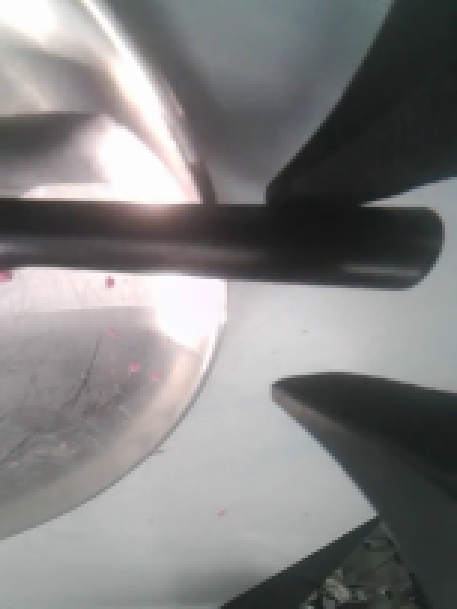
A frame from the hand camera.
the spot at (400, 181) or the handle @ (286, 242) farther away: the handle @ (286, 242)
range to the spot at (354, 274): 0.104 m
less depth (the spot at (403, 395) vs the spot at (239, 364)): the spot at (403, 395)
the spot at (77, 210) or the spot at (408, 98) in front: the spot at (408, 98)
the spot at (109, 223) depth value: 0.102 m
